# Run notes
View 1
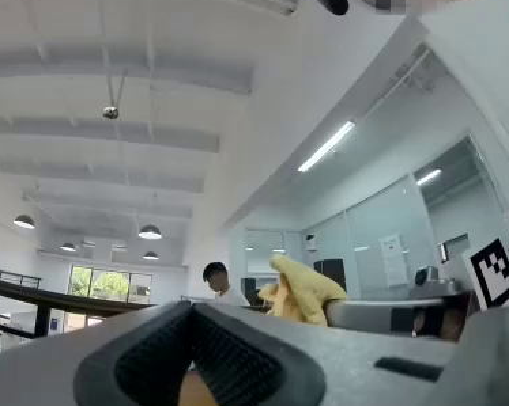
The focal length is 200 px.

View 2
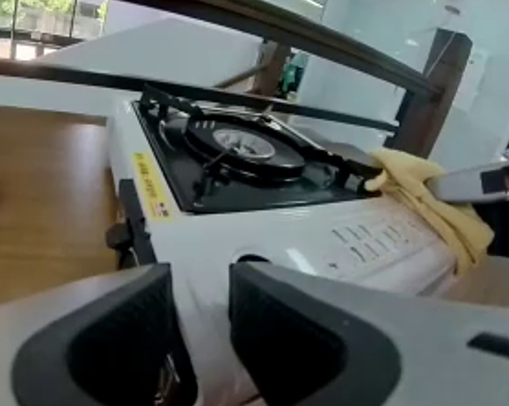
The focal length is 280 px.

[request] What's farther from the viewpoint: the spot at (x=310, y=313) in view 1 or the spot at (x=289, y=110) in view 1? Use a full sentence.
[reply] Of the spot at (x=310, y=313) in view 1 and the spot at (x=289, y=110) in view 1, the more remote from the camera is the spot at (x=289, y=110) in view 1.
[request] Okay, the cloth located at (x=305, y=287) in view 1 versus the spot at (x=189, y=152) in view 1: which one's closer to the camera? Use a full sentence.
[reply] Checking the cloth located at (x=305, y=287) in view 1 against the spot at (x=189, y=152) in view 1, the one with less depth is the cloth located at (x=305, y=287) in view 1.
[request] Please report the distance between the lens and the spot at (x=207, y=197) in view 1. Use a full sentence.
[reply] The spot at (x=207, y=197) in view 1 has a depth from the camera of 4.50 meters.
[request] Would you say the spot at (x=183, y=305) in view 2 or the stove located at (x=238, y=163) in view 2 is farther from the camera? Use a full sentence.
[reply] Checking the spot at (x=183, y=305) in view 2 against the stove located at (x=238, y=163) in view 2, the farther from the camera turns out to be the stove located at (x=238, y=163) in view 2.
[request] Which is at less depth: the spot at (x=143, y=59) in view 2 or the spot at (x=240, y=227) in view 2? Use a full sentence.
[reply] Depth-wise, of the spot at (x=143, y=59) in view 2 and the spot at (x=240, y=227) in view 2, the nearer is the spot at (x=240, y=227) in view 2.
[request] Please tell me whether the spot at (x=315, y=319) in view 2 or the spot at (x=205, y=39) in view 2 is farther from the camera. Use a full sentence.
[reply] Looking at the spot at (x=315, y=319) in view 2 and the spot at (x=205, y=39) in view 2, the one further back is the spot at (x=205, y=39) in view 2.
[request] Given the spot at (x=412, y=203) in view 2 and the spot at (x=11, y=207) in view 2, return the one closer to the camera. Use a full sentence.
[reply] Between the spot at (x=412, y=203) in view 2 and the spot at (x=11, y=207) in view 2, the one more in the foreground is the spot at (x=11, y=207) in view 2.
